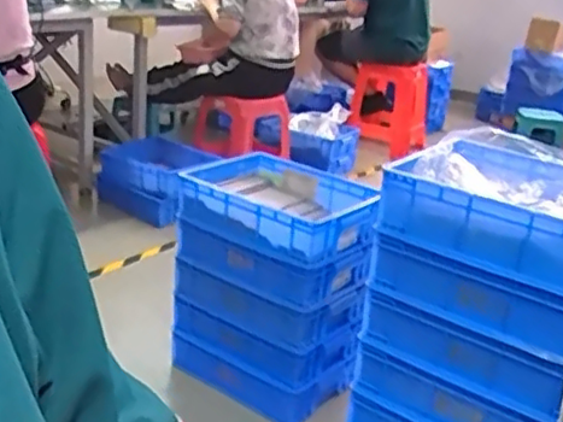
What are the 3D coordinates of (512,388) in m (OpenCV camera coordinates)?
(0.340, 0.261, 1.060)

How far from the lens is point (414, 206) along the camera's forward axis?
1095 mm

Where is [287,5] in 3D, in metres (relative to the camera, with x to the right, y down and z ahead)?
(0.021, -0.717, 2.509)

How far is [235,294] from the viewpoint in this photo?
5.136 feet

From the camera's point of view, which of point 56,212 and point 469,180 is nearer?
point 56,212

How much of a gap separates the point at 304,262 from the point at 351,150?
1.58m

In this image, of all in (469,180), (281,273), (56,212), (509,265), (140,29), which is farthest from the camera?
(140,29)

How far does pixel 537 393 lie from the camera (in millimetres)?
1039

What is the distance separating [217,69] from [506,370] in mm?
1760

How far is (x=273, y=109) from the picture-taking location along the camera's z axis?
2683 mm

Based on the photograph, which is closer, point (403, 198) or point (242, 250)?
point (403, 198)

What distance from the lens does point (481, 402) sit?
1098 mm

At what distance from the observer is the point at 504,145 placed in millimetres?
1204

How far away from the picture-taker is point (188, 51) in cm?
256.2

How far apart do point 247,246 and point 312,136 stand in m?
1.53

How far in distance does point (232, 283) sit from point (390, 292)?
50.3 cm

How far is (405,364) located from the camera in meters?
1.17

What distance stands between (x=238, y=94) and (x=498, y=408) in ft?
5.91

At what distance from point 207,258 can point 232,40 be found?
111.8cm

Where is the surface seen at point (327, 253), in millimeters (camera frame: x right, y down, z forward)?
(92, 86, 1453)

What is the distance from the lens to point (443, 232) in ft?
3.51

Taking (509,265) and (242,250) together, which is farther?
(242,250)

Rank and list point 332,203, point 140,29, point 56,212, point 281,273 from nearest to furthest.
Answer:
point 56,212, point 281,273, point 332,203, point 140,29
